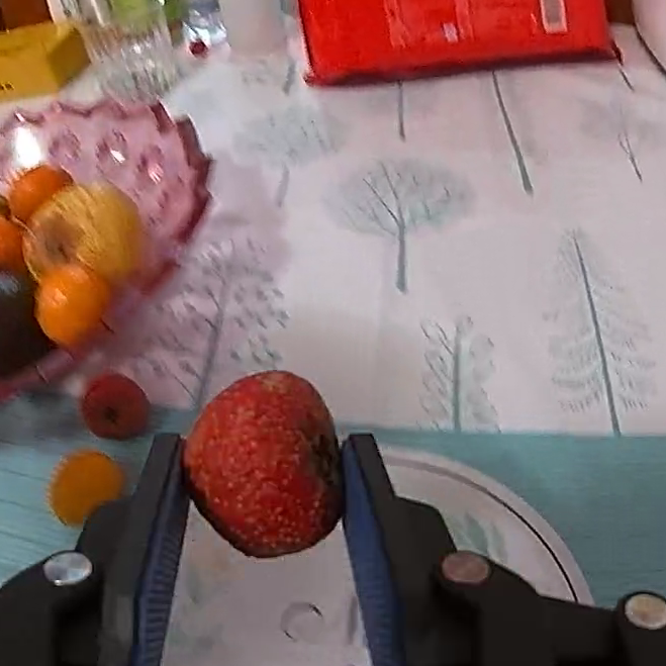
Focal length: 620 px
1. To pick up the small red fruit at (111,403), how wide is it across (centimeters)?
Roughly 3.4 centimeters.
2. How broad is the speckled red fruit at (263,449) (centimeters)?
Roughly 2.7 centimeters.
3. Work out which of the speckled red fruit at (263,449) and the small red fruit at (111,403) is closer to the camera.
The speckled red fruit.
